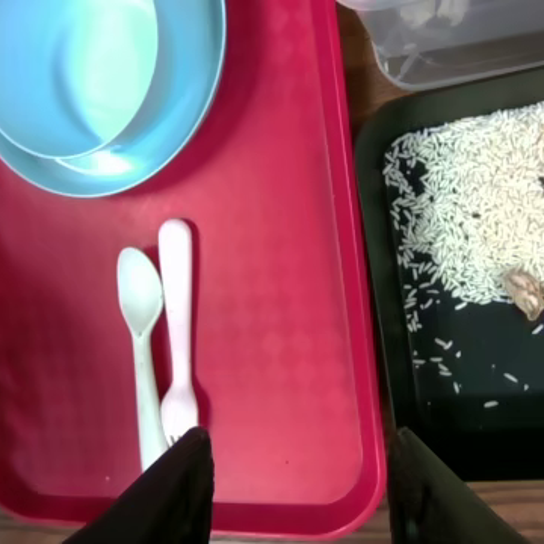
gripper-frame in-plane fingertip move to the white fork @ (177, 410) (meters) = left 0.08, down 0.14
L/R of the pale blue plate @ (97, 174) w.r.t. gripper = left
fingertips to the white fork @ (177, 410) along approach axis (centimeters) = 17
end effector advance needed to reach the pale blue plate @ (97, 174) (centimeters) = 24
